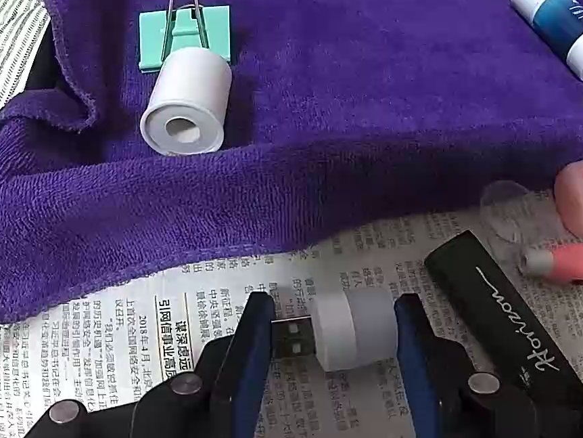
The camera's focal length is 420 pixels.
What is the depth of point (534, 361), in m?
0.118
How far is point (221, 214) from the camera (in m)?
0.119
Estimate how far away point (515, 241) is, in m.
0.155
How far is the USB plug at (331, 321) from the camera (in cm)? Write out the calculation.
Real size ≈ 2.2 cm
Endpoints: (328, 292), (338, 370)
Size in the image = √((338 - 328)² + (370 - 292)²) = 79 px
Distance from the camera = focal length · real size / size in the image = 420 · 2.2 / 79 = 11.7 cm
